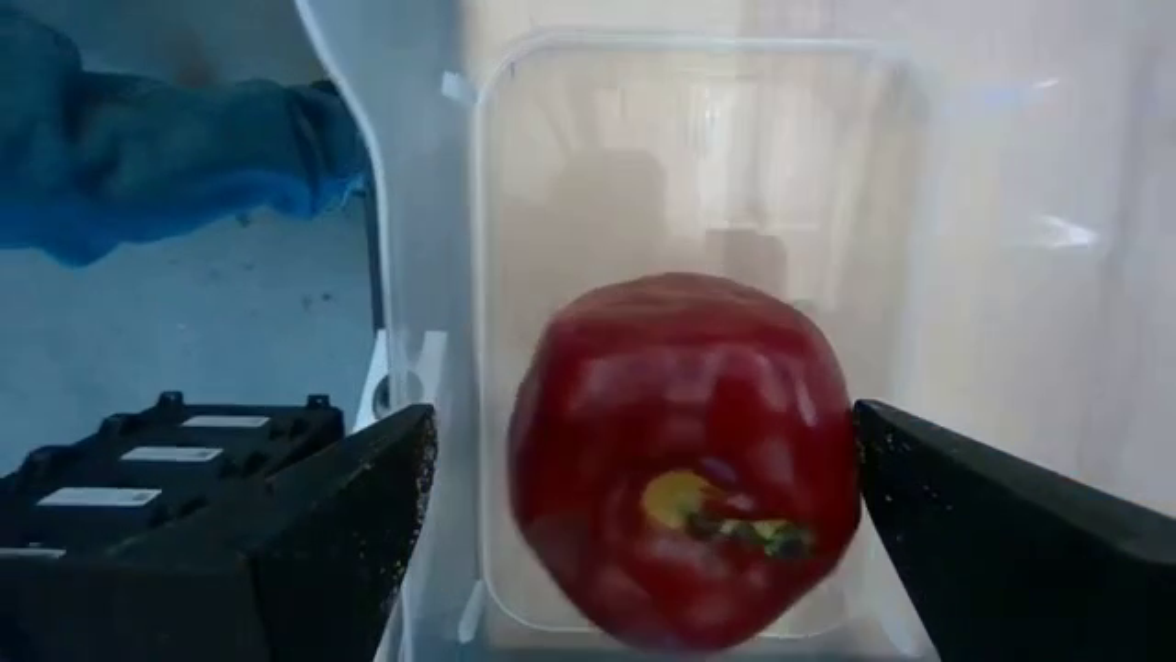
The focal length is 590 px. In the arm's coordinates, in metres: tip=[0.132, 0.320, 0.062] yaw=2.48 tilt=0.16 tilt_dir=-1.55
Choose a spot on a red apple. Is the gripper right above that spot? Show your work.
Red apple: pixel (684, 458)
Where the gripper would land: (645, 430)
Gap right in the image: about 0.006 m
Gap up in the image: about -0.001 m
Image right, in the arm's axes = (cos(yaw), sin(yaw)) = (cos(2.48), sin(2.48)) = (-0.789, 0.614)
Image up, in the arm's axes = (-sin(yaw), cos(yaw)) = (-0.614, -0.789)
Move = gap right * image right + gap up * image up = 0.006 * (-0.789, 0.614) + (-0.001) * (-0.614, -0.789) = (-0.004, 0.004) m
New position = tip + move = (0.132, 0.320) + (-0.004, 0.004) = (0.128, 0.324) m
Distance to move = sqrt((-0.004)^2 + 0.004^2) = 0.006 m
Lined up (within 0.02 m)? 0.006 < 0.02, so yes
